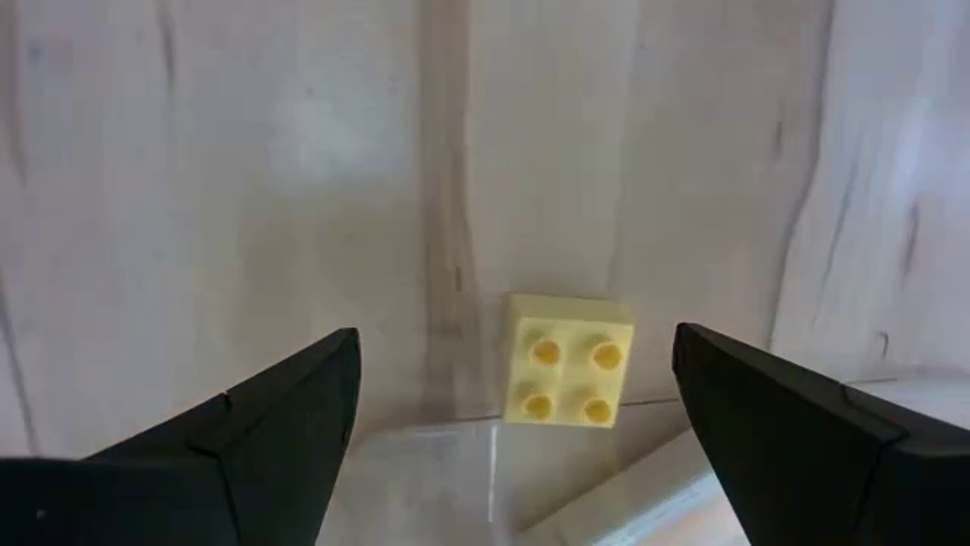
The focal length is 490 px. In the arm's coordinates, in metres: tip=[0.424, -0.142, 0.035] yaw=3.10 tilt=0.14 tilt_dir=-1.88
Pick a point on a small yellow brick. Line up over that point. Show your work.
Small yellow brick: at (570, 332)
Spot straight below the gripper: (510, 295)
Offset right in the picture ≈ 0.016 m
Offset up in the picture ≈ -0.007 m
Picture right, in the arm's axes = (cos(yaw), sin(yaw)) = (cos(3.10), sin(3.10)) = (-0.999, 0.042)
Picture up, in the arm's axes = (-sin(yaw), cos(yaw)) = (-0.042, -0.999)
Move = offset right × picture right + offset up × picture up = 0.016 × (-0.999, 0.042) + (-0.007) × (-0.042, -0.999) = (-0.016, 0.008) m
Target = tip + move = (0.424, -0.142) + (-0.016, 0.008) = (0.408, -0.134) m
Distance to move = √((-0.016)² + 0.008²) = 0.018 m
Lined up already (within 0.02 m)? 0.018 < 0.02, so yes
